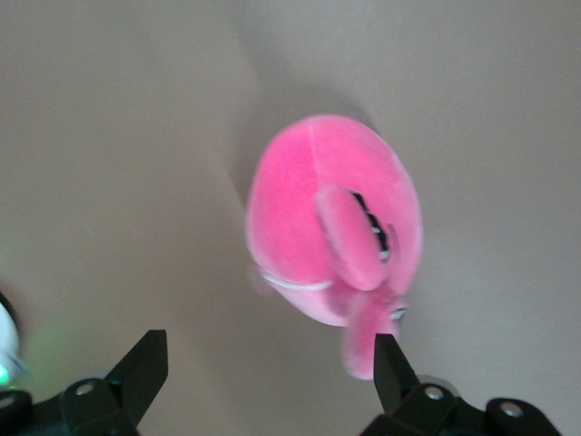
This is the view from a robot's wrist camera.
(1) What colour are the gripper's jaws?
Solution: The gripper's jaws are black.
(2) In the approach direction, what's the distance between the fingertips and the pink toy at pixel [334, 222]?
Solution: 24 mm
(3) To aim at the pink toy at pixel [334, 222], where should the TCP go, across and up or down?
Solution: 32 mm right / 60 mm up
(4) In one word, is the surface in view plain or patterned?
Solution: Plain
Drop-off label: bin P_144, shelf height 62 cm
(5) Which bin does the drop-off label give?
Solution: Bin P_144
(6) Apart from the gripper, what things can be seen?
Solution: There is a pink plush toy, and part of a white rounded object with a green light at the left edge.
